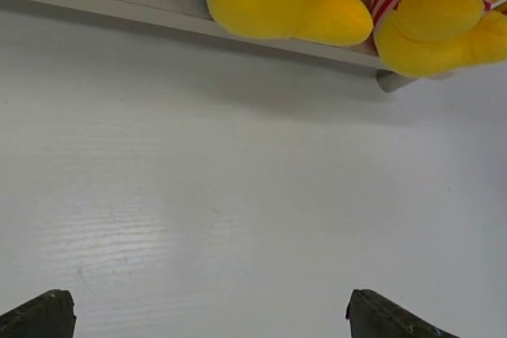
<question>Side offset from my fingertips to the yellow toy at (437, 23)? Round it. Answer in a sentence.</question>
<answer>Measured left/right from the fingertips, the yellow toy at (437, 23) sits 14 cm to the right.</answer>
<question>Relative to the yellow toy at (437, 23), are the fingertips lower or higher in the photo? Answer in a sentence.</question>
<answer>In the photo, the fingertips appear lower than the yellow toy at (437, 23).</answer>
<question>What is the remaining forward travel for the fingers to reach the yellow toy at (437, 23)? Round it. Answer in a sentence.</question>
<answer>In the pointing direction, the distance still to close between the jaws and the yellow toy at (437, 23) is 23 cm.</answer>
